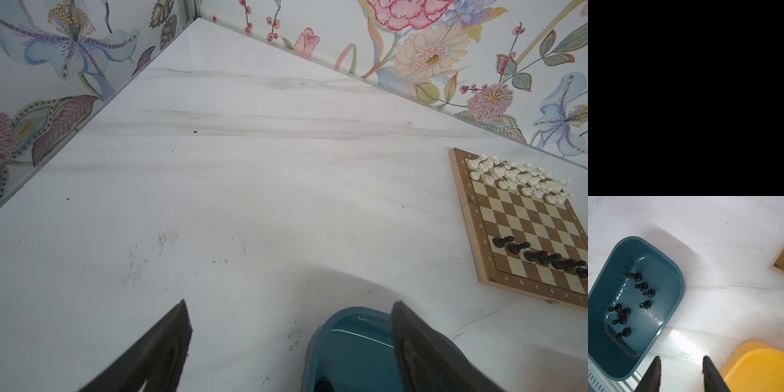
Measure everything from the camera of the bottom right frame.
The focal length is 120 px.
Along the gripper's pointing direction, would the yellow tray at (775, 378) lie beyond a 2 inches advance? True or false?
true
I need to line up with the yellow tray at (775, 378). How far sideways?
17 centimeters right
